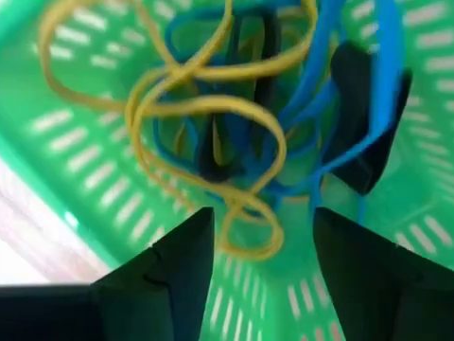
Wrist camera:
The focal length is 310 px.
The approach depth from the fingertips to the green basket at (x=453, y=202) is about 0.014 m.
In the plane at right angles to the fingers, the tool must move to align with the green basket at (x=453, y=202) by 0.075 m to the right and 0.000 m up.
